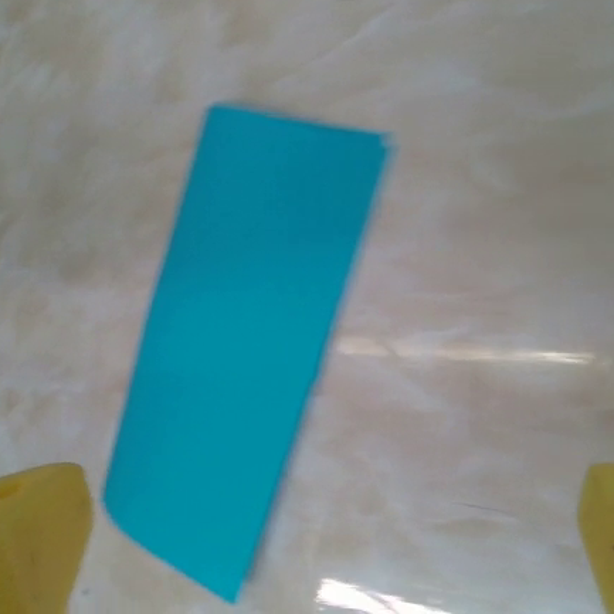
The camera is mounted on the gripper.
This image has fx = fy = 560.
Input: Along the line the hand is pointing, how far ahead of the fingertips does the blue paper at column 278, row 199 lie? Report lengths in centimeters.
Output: 15.1 centimeters
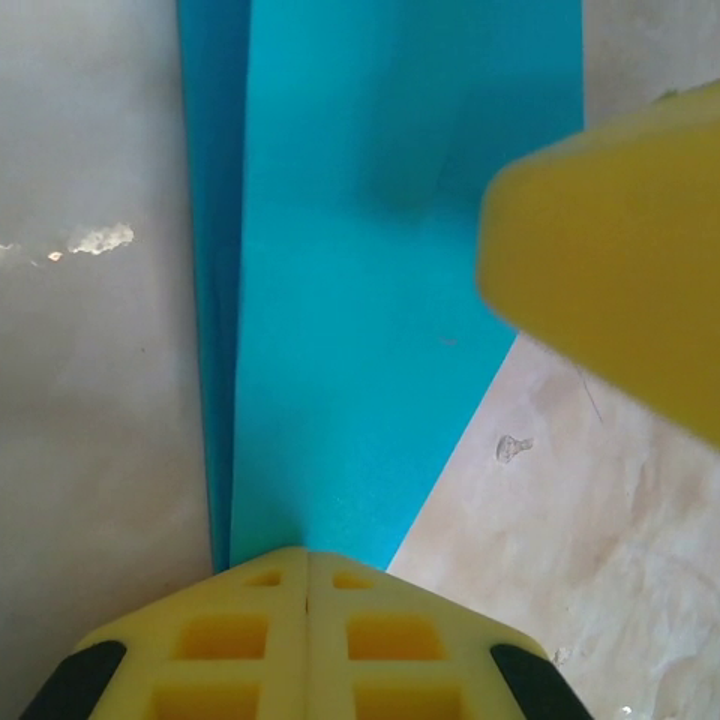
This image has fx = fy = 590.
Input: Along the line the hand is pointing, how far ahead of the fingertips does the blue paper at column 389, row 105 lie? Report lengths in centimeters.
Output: 3.4 centimeters
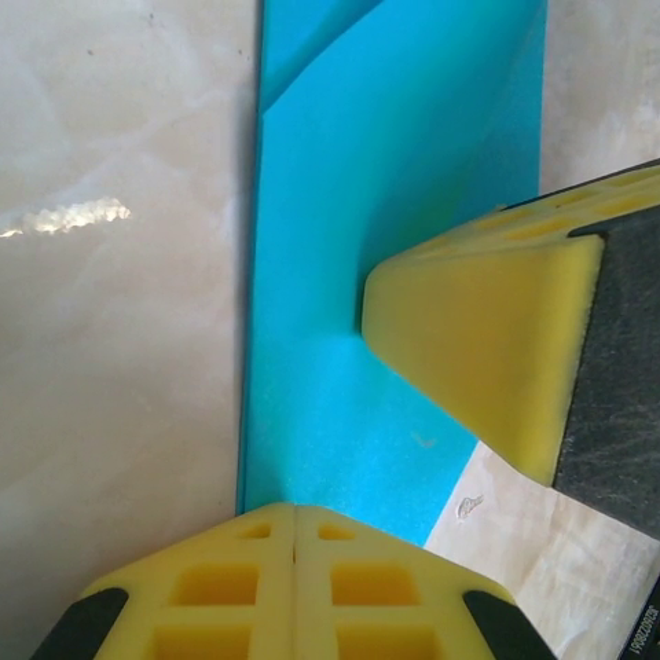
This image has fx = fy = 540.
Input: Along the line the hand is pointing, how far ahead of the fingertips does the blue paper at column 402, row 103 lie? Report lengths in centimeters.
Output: 3.8 centimeters
